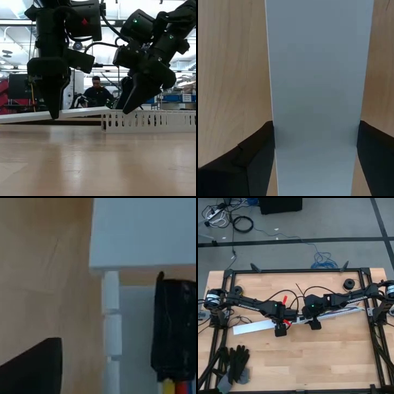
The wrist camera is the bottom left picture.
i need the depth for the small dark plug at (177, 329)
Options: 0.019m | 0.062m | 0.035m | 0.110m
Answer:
0.110m
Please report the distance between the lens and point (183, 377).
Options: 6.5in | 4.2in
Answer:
4.2in
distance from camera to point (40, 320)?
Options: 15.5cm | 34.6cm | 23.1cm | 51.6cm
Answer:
15.5cm
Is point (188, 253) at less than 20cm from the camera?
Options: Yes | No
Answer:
Yes
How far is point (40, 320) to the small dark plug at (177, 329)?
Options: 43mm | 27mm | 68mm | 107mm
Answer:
68mm
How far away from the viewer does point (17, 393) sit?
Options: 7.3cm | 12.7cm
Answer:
7.3cm
